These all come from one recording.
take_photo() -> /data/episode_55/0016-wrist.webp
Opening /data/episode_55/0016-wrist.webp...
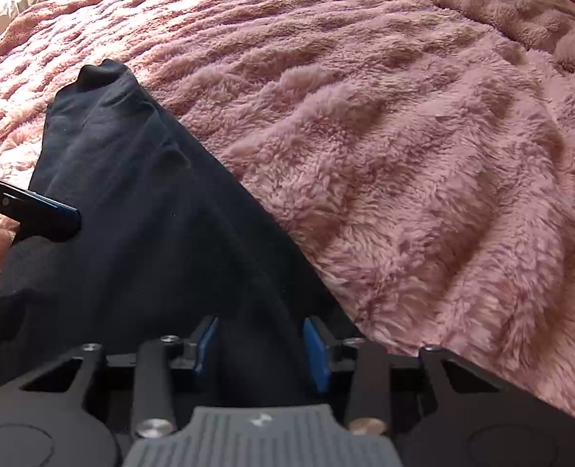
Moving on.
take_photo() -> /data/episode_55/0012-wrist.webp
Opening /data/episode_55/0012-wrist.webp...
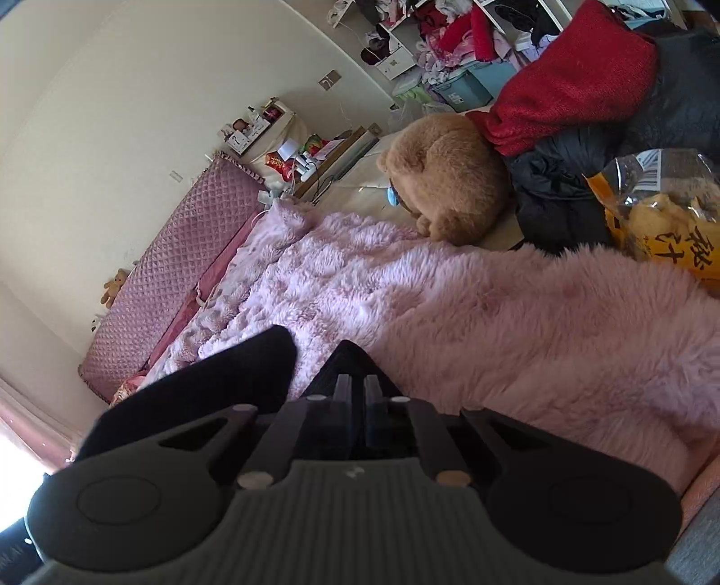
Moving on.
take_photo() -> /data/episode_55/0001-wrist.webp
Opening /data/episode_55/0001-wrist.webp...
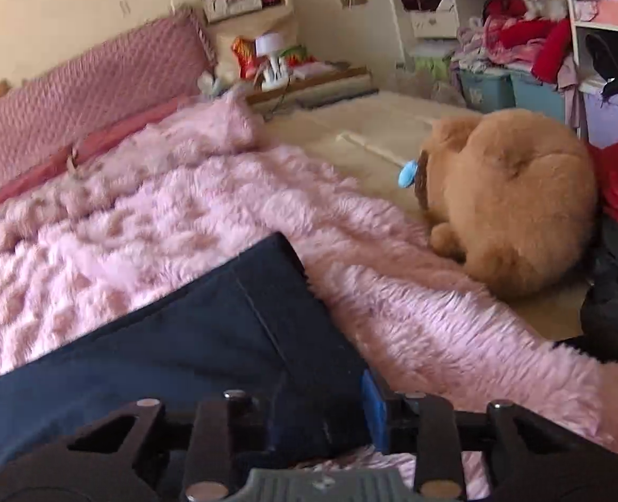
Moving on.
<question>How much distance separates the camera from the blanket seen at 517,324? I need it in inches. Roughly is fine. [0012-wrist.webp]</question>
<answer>8 inches</answer>
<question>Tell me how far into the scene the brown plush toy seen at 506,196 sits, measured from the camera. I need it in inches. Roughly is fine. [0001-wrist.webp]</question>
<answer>11 inches</answer>
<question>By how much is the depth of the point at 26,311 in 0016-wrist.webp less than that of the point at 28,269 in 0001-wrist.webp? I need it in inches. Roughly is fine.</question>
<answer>15 inches</answer>
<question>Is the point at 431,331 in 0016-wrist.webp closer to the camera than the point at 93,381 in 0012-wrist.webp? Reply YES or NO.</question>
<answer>YES</answer>
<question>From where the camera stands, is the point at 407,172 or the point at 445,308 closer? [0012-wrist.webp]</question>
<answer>the point at 445,308</answer>
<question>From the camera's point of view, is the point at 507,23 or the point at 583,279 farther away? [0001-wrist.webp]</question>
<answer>the point at 507,23</answer>
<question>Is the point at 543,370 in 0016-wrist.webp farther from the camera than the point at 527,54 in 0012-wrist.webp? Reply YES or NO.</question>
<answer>NO</answer>
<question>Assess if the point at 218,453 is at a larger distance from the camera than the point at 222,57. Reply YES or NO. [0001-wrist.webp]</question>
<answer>NO</answer>
